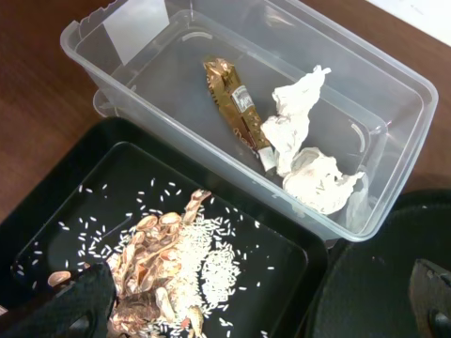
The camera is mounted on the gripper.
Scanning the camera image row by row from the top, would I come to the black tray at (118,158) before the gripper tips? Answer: Yes.
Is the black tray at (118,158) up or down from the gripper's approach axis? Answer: You'd move down.
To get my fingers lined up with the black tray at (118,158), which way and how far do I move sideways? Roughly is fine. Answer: I'd say 159 mm left.
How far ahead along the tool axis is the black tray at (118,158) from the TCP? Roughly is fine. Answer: Still 234 mm.
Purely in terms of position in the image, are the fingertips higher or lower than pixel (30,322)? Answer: The fingertips are higher in the image.
